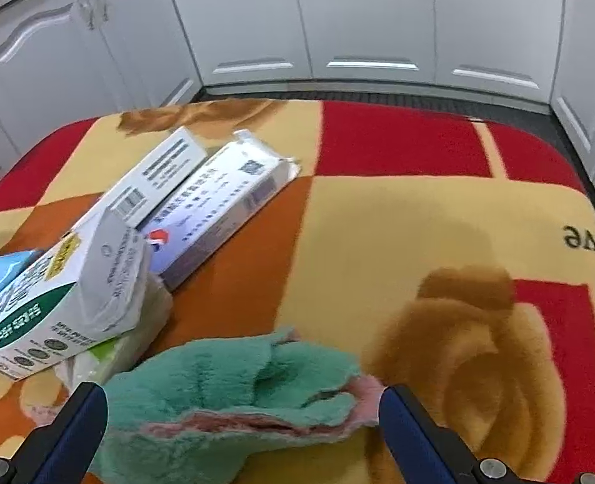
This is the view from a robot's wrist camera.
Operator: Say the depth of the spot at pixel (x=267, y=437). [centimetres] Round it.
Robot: ~12 cm
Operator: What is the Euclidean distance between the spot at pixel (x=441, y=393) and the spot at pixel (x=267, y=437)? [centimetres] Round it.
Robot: ~9 cm
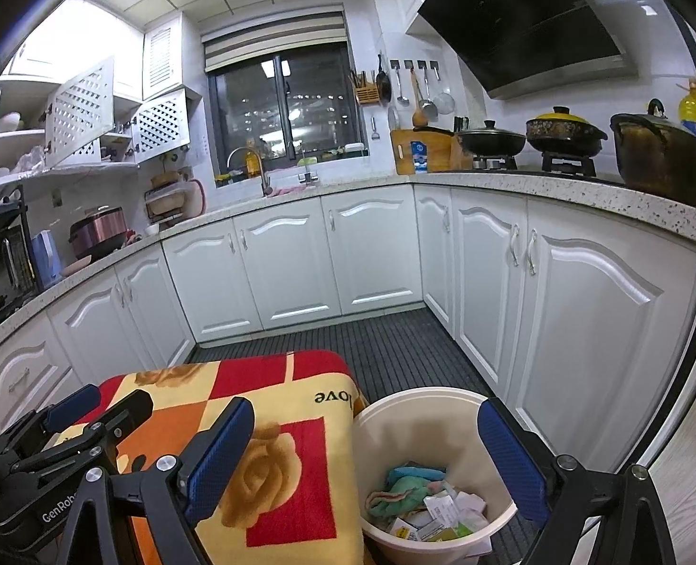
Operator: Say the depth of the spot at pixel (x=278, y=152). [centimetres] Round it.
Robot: ~195 cm
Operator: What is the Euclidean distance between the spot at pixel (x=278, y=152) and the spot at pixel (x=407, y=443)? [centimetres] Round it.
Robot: ~204 cm
